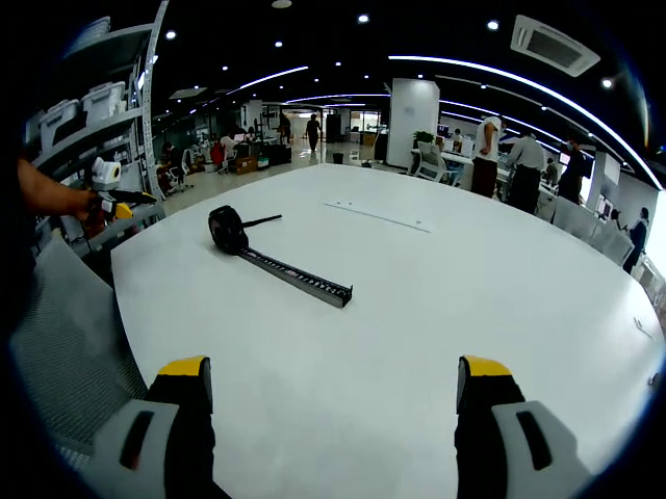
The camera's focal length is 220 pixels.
Depth to the point at (384, 120), please.

5148 mm

What's the distance between the point at (171, 313) and the point at (350, 146)?

6174 mm

What distance is the point at (452, 372) from the camera at?

202 mm

How far away from the viewer does the point at (305, 191) sit?

725 mm

